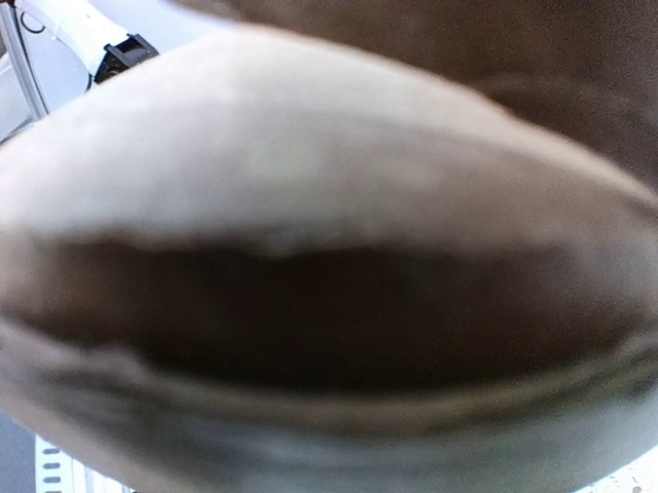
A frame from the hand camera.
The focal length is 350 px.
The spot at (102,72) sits 35.5 cm from the camera.
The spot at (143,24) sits 50.5 cm from the camera.
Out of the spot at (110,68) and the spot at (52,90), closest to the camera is the spot at (110,68).
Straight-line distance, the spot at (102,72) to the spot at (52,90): 34.8 cm.
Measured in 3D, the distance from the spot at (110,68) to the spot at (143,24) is 25.4 cm.
